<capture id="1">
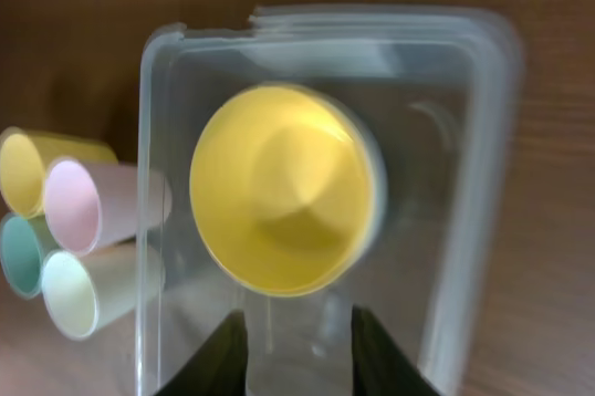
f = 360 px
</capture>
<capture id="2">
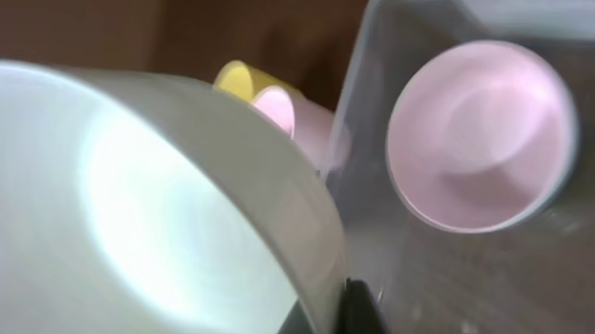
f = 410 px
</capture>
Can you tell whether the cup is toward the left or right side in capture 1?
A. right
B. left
B
